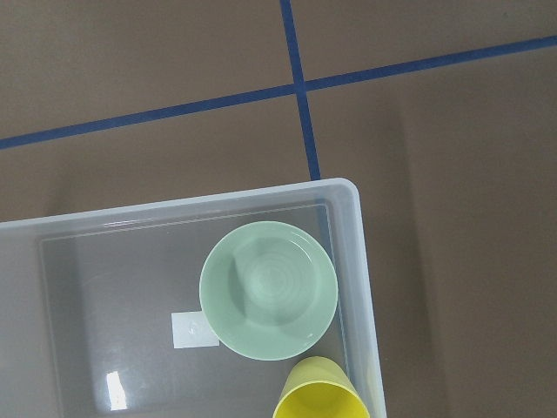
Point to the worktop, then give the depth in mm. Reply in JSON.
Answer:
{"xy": [130, 60], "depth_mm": 398}

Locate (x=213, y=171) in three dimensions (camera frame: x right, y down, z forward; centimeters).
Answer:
(-6.4, -3.9, 39.5)

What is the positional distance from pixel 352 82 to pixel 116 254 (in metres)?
0.285

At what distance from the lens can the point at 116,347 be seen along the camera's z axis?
39.8cm

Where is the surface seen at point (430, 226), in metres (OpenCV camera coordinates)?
(0.145, 0.015, 0.387)

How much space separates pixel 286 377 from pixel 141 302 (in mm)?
160

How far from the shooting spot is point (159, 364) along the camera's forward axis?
15.61 inches

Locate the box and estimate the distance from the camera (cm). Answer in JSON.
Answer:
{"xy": [363, 261], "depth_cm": 30.4}

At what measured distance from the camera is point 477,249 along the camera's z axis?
385 millimetres

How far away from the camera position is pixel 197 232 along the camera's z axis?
0.396 metres

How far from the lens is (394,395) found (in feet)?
1.276

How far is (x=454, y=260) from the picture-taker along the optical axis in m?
0.386

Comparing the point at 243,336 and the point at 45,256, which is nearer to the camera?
the point at 243,336

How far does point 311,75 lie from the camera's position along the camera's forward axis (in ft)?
1.282

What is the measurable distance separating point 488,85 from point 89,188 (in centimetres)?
39.9

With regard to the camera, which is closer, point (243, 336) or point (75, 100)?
point (243, 336)

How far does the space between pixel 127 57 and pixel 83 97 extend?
0.194 ft

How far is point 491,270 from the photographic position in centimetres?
38.5
